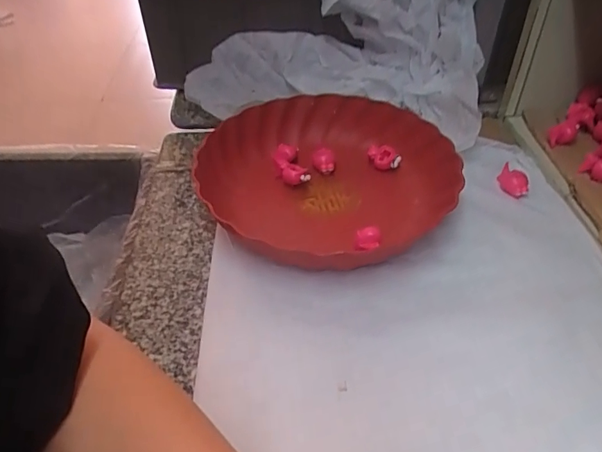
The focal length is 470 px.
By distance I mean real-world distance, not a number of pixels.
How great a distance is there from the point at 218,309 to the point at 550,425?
25.0 cm

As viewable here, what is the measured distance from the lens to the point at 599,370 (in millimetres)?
324

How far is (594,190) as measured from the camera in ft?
1.52

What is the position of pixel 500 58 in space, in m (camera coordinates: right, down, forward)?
(0.236, -0.197, 0.559)

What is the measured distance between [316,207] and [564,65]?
31.9 centimetres

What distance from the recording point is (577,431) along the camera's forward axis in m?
0.29

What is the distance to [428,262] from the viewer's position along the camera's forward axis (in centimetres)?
40.5

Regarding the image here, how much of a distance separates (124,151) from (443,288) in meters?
0.54

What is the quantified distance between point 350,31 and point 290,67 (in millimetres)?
96

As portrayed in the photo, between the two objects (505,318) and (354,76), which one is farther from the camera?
(354,76)

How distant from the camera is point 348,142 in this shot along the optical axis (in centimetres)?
53.8

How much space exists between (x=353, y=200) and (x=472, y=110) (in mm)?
152

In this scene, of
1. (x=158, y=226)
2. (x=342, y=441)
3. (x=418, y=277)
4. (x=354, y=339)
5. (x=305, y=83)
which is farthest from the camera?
(x=305, y=83)

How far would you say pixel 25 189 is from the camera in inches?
30.32

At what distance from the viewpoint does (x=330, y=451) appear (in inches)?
11.54

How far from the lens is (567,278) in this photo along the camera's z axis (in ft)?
1.28

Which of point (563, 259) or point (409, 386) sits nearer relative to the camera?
point (409, 386)

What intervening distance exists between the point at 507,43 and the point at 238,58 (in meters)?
0.32

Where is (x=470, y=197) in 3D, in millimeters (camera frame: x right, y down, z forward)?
(167, -28, 465)

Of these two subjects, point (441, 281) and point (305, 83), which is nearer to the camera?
point (441, 281)

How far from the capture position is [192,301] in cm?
39.7

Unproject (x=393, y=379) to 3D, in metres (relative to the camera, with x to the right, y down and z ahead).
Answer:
(0.064, 0.107, 0.330)

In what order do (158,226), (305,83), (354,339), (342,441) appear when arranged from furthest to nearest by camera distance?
(305,83), (158,226), (354,339), (342,441)
